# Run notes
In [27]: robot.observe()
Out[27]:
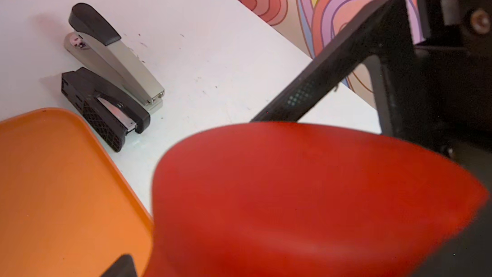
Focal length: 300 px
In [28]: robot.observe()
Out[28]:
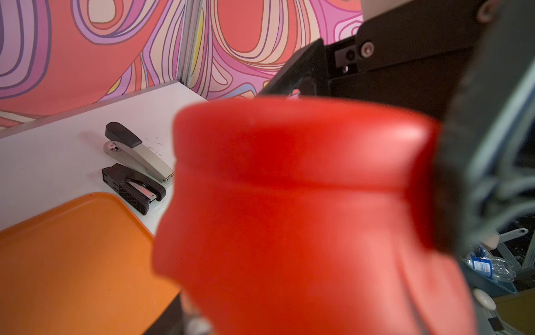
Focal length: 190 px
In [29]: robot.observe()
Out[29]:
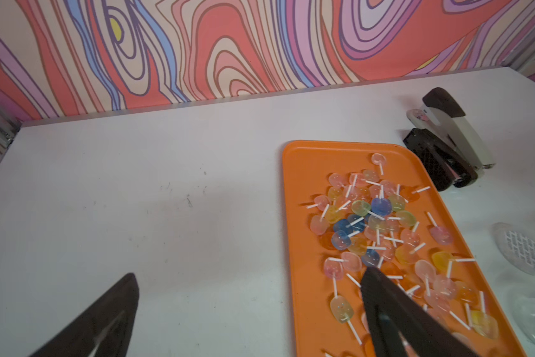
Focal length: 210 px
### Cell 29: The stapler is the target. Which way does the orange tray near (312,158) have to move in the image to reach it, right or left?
right

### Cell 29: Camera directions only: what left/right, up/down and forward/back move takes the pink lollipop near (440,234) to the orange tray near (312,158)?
left by 0.146m; up by 0.095m; forward by 0.074m

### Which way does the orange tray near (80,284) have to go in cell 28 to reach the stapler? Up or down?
up

